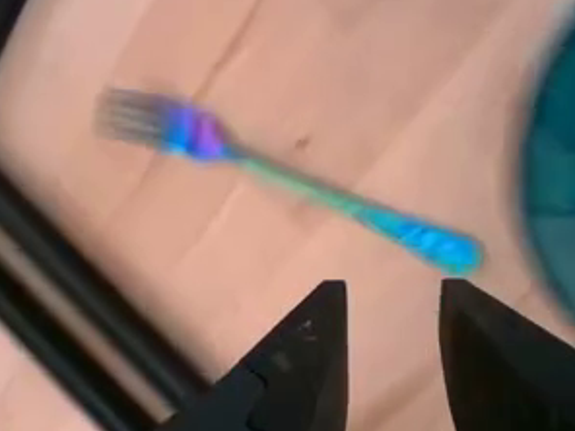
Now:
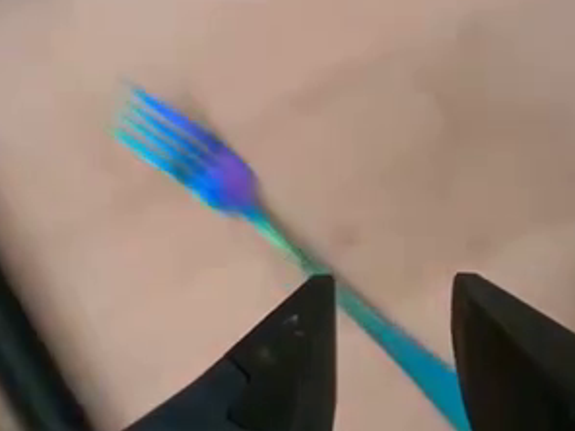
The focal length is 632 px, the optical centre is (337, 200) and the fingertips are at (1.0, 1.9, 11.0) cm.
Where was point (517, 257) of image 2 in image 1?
[438, 108]
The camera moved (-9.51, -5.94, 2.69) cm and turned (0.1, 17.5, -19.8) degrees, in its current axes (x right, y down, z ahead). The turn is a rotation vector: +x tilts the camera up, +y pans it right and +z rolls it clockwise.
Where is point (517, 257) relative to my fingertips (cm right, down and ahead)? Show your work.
In image 1: (438, 108)
Lens distortion: small
With the camera's turn undone = (438, 108) rotated by (-0.1, -17.5, 19.8) degrees = (272, 116)
Shift in x = 272 - 517 = -245 px
Pixels from centre = 272 - 337 = -65 px
Depth = (focal length * move right - pixels from centre * move ahead) / shift = (632 * (-9.51) - (-65) * 2.69) / (-245) = (-6010.32 - (-174.85)) / (-245) = -5835.47 / (-245) = 23.8 cm
Right of the camera = (x - centre x) * depth / focal length = (517 - 337) * 23.8 / 632 = 6.8 cm
Down from the camera = (y - centre y) * depth / focal length = (257 - 200) * 23.8 / 632 = 2.1 cm
Offset = (right, down, depth) - fingertips = (6.8, 2.1, 23.8) - (1.0, 1.9, 11.0) = (5.8, 0.2, 12.8) cm
If I closed now, would that point be between the fingertips? no
